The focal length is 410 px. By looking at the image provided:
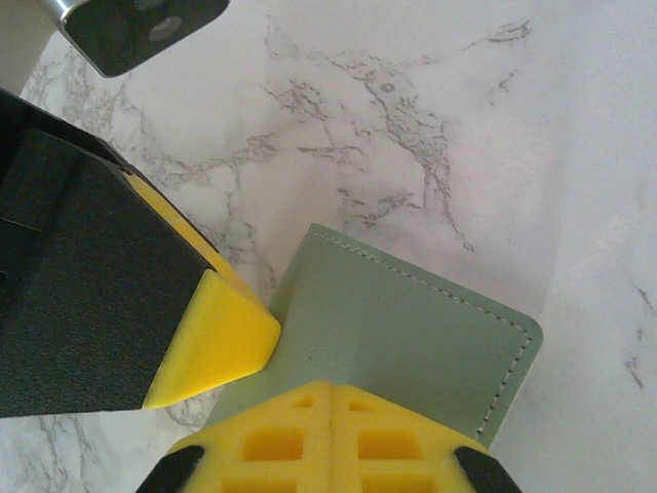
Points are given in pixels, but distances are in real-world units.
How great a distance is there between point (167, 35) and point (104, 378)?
9.6 cm

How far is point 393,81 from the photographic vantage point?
0.501 ft

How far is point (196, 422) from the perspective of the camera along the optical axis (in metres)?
0.143

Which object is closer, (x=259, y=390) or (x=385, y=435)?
(x=385, y=435)

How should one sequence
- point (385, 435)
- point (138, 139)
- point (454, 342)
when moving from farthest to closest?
1. point (138, 139)
2. point (454, 342)
3. point (385, 435)

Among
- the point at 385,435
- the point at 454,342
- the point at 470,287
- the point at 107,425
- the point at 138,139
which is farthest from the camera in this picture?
the point at 138,139

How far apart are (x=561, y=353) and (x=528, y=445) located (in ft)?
0.080

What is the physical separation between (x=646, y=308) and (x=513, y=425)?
1.72 inches

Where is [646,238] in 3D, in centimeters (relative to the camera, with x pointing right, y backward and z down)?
(8.2, -10.3, -0.3)

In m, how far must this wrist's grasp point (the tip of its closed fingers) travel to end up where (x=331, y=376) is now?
0.014

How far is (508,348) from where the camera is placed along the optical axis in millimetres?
88

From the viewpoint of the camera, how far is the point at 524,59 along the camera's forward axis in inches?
5.23

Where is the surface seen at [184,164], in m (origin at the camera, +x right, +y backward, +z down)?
(-0.068, -0.189, -0.040)

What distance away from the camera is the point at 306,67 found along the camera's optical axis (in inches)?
6.88

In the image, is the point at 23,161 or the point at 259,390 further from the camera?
the point at 259,390

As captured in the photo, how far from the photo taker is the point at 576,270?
0.353 ft

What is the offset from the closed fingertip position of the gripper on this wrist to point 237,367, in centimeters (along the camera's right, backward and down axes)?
(-2.5, -1.6, -0.4)

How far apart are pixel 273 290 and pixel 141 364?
6.3 centimetres

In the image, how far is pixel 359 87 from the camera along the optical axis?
6.25 inches

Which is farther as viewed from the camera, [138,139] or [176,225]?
[138,139]

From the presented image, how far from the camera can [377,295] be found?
10.8 centimetres

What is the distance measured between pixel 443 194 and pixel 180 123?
139 mm

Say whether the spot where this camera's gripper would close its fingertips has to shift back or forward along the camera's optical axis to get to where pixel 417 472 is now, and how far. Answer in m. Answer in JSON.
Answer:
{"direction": "back", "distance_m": 0.036}

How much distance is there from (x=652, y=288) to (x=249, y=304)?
3.97 inches

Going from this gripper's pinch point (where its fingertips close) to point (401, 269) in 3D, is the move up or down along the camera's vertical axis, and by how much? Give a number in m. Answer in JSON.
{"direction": "up", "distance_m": 0.031}

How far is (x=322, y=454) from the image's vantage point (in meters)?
0.062

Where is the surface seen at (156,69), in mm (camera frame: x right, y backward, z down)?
(-96, -225, -101)
